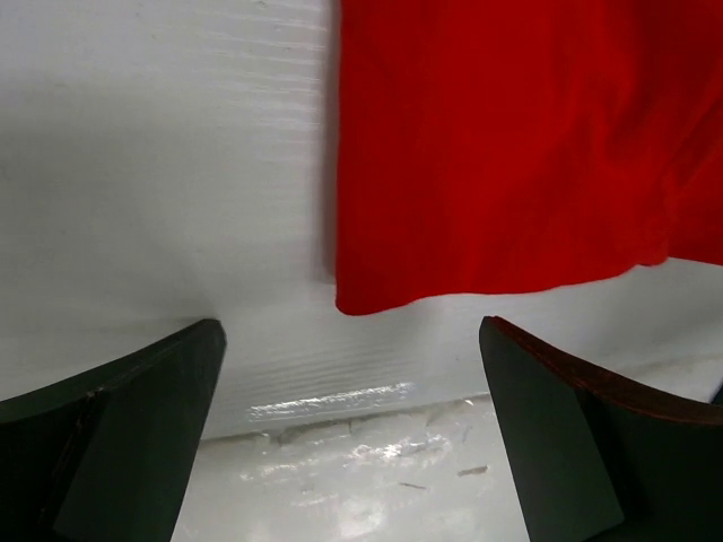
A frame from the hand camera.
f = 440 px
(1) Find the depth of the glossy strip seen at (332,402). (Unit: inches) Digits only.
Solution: 7.4
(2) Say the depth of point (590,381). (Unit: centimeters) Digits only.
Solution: 8.8
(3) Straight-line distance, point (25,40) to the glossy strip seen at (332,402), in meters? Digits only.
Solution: 0.152
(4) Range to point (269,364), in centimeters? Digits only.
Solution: 16.6
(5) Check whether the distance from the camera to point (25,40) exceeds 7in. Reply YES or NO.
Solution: NO
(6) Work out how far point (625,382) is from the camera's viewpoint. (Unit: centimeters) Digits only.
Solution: 8.9
